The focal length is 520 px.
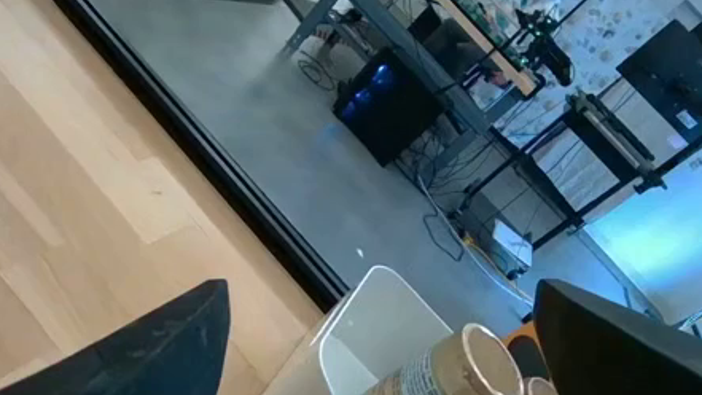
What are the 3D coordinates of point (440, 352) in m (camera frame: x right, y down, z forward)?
(0.058, 0.101, 0.334)

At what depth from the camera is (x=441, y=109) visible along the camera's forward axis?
286.4 cm

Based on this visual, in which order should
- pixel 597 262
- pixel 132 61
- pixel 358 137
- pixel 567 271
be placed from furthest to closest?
1. pixel 597 262
2. pixel 567 271
3. pixel 358 137
4. pixel 132 61

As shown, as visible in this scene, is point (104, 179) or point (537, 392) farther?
point (104, 179)

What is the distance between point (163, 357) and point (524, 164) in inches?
144.17

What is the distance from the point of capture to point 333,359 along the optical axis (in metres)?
0.40

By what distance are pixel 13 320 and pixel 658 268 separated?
4.80m

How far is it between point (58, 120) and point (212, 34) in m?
2.43

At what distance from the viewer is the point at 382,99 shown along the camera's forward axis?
114.71 inches

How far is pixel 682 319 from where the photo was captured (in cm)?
430.8

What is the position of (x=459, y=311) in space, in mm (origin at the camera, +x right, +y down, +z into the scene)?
(524, 553, 2501)

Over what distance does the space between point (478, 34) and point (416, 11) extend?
79.1 cm

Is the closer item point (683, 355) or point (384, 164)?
point (683, 355)

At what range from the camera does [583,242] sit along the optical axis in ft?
14.33

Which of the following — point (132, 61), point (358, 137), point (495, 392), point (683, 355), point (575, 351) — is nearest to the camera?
point (683, 355)

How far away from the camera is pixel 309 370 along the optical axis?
0.944 feet

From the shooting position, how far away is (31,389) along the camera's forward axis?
5.9 centimetres

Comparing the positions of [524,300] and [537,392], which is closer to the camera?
[537,392]

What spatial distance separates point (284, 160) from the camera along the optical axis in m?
2.31

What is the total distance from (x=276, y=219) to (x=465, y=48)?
8.295 ft

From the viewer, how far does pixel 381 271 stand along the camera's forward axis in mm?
375

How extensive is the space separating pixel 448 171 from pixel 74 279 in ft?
10.68

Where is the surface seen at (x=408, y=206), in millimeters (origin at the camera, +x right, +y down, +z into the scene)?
(317, 51, 2893)
